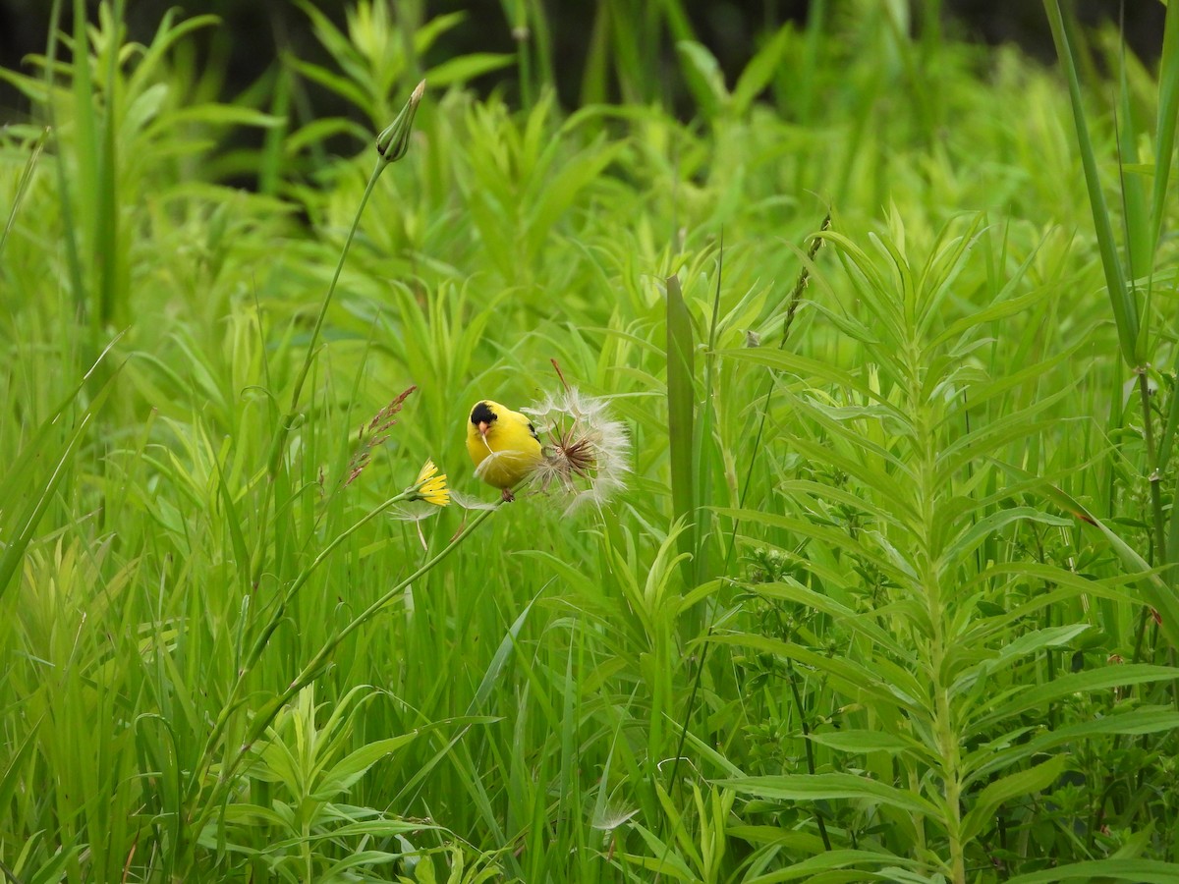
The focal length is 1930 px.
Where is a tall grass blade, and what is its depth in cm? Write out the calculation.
Pixel: (683, 419)
Edges: (676, 276), (690, 584)
Span in pixels = √((690 - 676)² + (584 - 276)²) = 308 px
Physical span ≈ 21.4 cm
Depth = focal length · physical span / span in pixels = 1930 · 21.4 / 308 = 134.1 cm
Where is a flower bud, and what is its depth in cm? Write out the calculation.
Pixel: (400, 129)
Edges: (384, 160), (424, 81)
Span in pixels = √((424 - 384)² + (160 - 81)²) = 89 px
Physical span ≈ 5.9 cm
Depth = focal length · physical span / span in pixels = 1930 · 5.9 / 89 = 127.9 cm
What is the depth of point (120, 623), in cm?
141.1
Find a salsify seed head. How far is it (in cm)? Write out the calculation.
Pixel: (582, 448)
Edges: (561, 394), (601, 505)
Span in pixels = √((601 - 561)² + (505 - 394)²) = 118 px
Physical span ≈ 8.1 cm
Depth = focal length · physical span / span in pixels = 1930 · 8.1 / 118 = 132.5 cm
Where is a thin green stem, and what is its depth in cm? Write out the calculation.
Pixel: (313, 664)
Edges: (190, 848), (497, 505)
Span in pixels = √((497 - 190)² + (848 - 505)²) = 460 px
Physical span ≈ 28.6 cm
Depth = focal length · physical span / span in pixels = 1930 · 28.6 / 460 = 120.0 cm
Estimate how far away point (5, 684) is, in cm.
136.9
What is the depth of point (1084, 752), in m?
1.25
